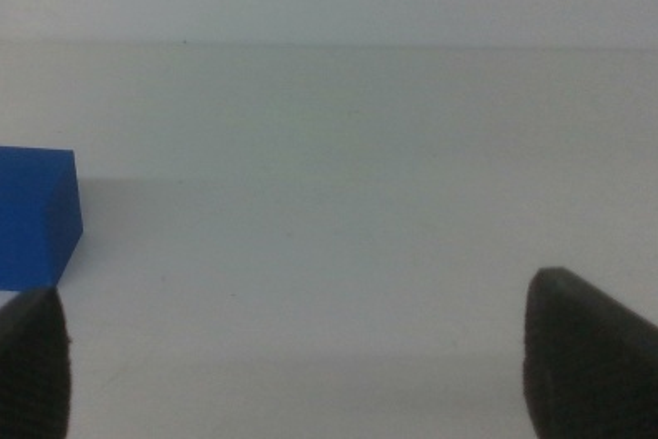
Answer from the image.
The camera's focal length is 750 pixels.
left/right shift for the blue cube located at column 4, row 203:
Left 128 mm.
gripper advance needed to reach the blue cube located at column 4, row 203:
208 mm.
